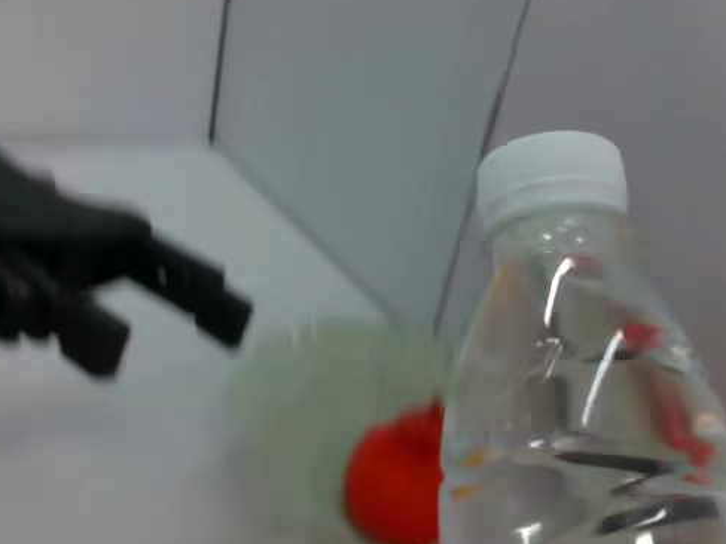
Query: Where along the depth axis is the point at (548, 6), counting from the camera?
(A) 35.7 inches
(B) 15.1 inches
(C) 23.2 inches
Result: C
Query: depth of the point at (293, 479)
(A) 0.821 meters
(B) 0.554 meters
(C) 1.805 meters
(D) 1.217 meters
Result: B
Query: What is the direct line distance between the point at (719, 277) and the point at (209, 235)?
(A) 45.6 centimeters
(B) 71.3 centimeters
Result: A
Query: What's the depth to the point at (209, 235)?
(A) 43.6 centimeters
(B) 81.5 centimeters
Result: B
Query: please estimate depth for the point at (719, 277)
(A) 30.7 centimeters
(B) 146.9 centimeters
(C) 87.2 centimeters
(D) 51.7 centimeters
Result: D
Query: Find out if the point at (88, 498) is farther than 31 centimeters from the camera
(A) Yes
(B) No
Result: A
